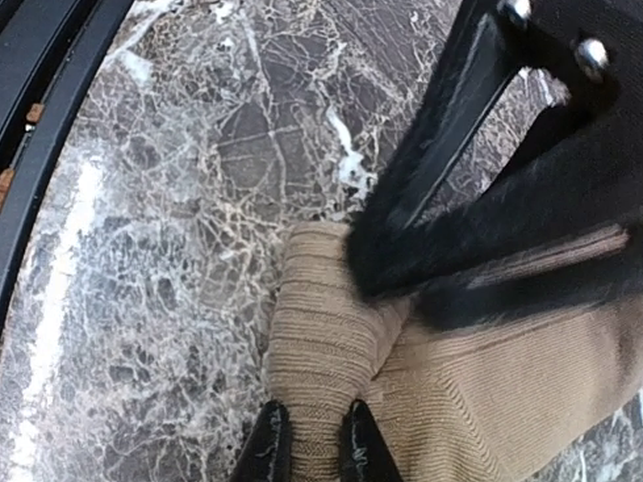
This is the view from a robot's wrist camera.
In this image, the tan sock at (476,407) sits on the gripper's right.
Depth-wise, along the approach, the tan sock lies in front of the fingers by 11 millimeters.
